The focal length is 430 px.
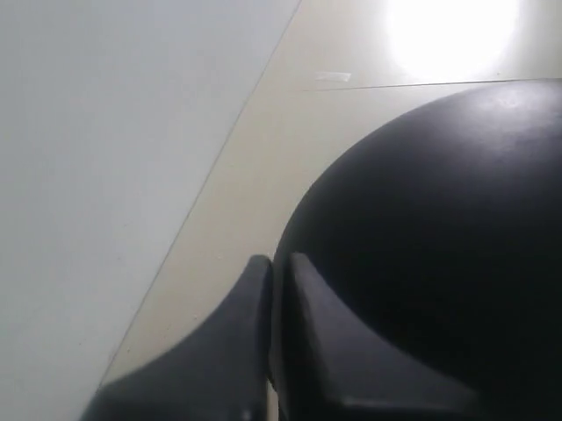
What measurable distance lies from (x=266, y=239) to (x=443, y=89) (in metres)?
0.390

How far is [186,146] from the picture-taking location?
0.665 meters

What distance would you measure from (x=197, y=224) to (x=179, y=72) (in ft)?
0.750

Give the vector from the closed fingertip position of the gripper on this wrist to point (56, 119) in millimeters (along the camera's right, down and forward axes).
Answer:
(-227, -104, 322)

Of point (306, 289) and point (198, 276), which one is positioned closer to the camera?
point (306, 289)

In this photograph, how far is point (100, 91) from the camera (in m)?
0.490

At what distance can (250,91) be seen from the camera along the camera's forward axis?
0.851 metres

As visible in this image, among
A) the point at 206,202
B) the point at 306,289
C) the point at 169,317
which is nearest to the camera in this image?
the point at 306,289

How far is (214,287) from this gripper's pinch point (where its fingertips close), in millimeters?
488

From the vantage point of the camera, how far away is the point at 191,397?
52mm

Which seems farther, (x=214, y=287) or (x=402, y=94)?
(x=402, y=94)

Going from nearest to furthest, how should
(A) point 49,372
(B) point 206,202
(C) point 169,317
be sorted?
1. (A) point 49,372
2. (C) point 169,317
3. (B) point 206,202

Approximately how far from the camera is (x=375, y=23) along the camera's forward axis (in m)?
0.939

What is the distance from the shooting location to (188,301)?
58.4cm

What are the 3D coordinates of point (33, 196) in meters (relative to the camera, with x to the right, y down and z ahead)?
(-0.241, 0.006, 0.429)

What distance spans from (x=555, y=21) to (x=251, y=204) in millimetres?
650

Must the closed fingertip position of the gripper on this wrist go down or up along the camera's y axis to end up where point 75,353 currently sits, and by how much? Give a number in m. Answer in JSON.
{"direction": "down", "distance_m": 0.155}

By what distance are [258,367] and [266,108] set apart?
78.8 cm

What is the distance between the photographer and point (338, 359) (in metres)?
0.067

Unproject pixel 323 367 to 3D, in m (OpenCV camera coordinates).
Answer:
(0.006, 0.026, 0.064)

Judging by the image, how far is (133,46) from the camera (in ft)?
1.739

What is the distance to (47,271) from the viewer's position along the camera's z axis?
45.4 centimetres

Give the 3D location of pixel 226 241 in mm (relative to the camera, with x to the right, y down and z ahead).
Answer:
(-77, 75, 636)

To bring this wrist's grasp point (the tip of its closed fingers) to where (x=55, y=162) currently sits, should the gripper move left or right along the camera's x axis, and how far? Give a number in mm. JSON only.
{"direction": "left", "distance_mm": 232}

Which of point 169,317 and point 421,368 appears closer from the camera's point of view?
point 421,368

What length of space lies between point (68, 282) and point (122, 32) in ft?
0.955

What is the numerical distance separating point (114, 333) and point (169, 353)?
1.812 ft
